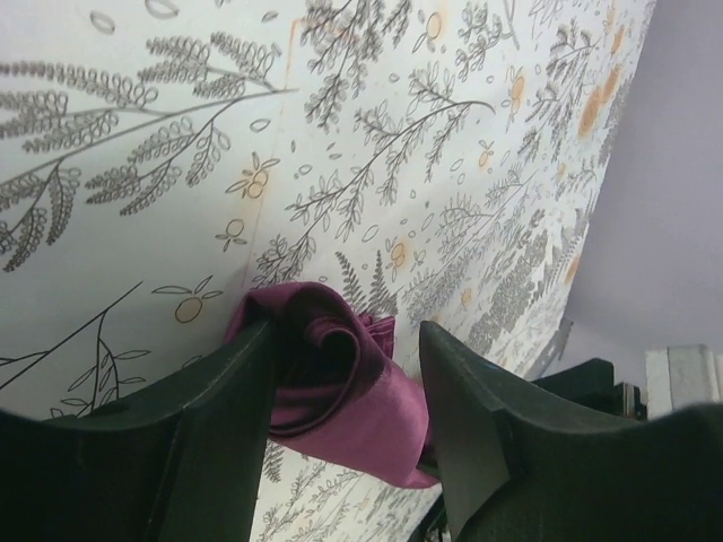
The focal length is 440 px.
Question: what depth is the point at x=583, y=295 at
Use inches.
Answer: ~24.9 in

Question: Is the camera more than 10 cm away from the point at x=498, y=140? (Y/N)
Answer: Y

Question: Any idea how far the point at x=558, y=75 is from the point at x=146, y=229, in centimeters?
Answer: ~26.9 cm

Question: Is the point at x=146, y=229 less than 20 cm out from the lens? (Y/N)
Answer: Y

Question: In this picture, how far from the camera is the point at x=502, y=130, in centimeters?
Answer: ~24.4 cm

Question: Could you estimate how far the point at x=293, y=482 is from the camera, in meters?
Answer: ~0.218 m

